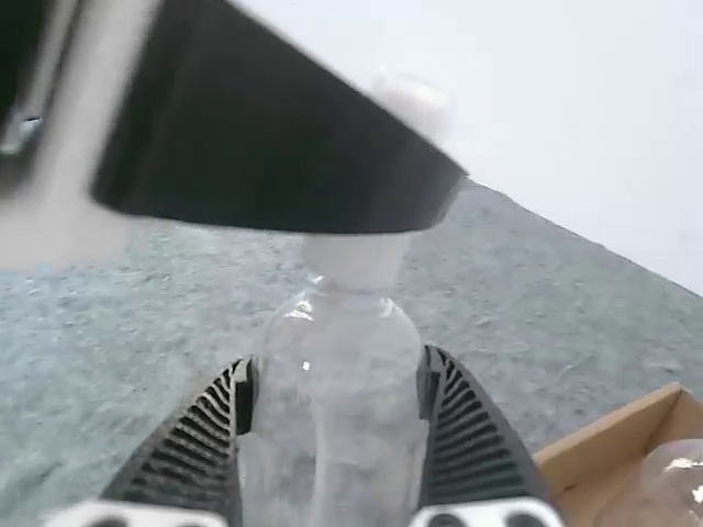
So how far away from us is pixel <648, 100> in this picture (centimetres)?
37.3cm.
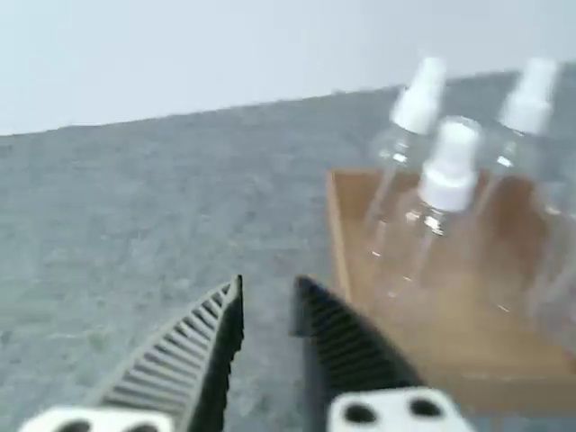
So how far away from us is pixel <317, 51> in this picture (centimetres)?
52.2cm.
